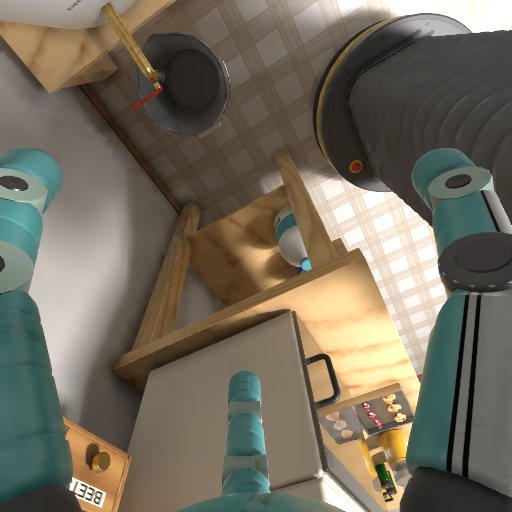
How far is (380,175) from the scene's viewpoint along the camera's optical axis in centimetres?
105.3

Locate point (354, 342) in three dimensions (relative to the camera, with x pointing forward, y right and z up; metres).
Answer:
(0.679, 0.216, -0.190)

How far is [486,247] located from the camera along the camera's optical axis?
6.9 centimetres

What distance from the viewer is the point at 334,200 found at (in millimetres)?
1468

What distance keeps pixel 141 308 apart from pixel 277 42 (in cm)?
103.3

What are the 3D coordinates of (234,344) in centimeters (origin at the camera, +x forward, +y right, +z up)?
(61.6, -4.3, -17.6)

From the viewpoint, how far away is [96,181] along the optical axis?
96.5 cm

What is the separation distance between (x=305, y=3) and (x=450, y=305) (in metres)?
1.33

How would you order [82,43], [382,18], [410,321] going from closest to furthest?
[82,43], [382,18], [410,321]

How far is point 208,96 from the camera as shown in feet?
3.94

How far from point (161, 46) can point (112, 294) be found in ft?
2.52

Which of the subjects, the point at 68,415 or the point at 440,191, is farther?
the point at 68,415

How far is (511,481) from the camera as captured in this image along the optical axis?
0.04 metres

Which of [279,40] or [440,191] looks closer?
[440,191]

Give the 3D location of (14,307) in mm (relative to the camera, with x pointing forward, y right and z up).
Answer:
(61, -47, -10)

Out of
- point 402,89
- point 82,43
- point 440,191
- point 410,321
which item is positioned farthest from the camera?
point 410,321

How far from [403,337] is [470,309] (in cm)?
222.9

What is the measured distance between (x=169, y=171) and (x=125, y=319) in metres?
0.77

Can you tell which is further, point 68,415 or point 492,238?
point 68,415

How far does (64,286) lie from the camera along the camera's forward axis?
0.69m

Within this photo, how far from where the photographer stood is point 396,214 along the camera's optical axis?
1523 millimetres

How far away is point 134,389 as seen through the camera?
736mm

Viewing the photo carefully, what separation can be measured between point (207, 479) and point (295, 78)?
1.26 metres
